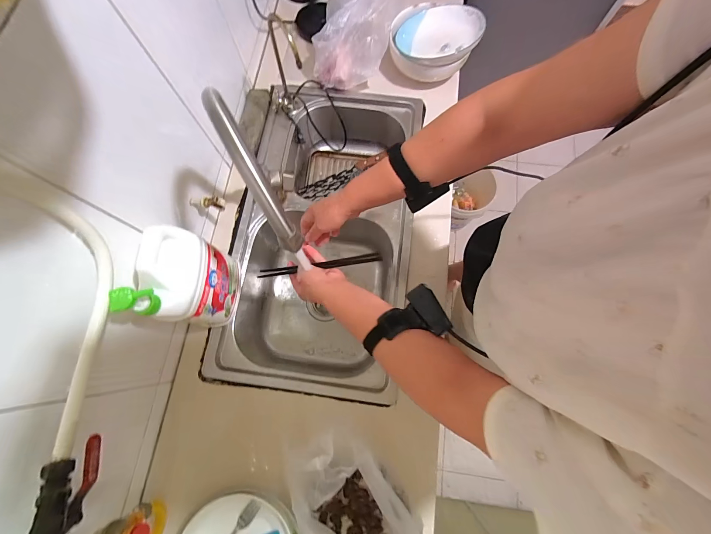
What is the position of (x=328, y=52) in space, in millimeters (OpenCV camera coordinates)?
(-62, -504, 705)

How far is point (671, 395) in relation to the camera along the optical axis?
16.0 centimetres

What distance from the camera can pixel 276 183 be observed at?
2.089 ft

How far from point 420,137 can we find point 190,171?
460 millimetres

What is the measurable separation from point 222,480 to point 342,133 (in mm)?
889

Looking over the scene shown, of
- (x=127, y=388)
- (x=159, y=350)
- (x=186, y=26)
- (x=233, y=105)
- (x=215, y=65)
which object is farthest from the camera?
(x=233, y=105)

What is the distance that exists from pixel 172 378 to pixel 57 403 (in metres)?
0.23

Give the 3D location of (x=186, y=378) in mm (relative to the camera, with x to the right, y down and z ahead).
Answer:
(-386, 255, 686)

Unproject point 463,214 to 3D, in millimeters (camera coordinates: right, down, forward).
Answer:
(441, -216, 1227)

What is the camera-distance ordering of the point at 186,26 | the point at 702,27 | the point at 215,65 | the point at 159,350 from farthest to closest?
the point at 215,65 → the point at 186,26 → the point at 159,350 → the point at 702,27

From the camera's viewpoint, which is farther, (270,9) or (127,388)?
(270,9)

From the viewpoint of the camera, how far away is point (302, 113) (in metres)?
0.78

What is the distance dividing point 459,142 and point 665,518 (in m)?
0.35

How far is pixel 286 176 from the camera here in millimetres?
633

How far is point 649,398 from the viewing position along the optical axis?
16.6 cm

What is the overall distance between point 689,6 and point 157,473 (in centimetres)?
94.3

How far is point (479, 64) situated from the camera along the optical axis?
130.8cm

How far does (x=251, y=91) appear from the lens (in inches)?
29.49

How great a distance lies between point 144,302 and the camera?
1.373 feet

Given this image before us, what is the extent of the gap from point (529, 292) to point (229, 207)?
2.089 ft

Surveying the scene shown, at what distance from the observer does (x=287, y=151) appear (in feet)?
2.53

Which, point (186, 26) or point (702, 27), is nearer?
point (702, 27)

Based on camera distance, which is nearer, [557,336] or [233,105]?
[557,336]
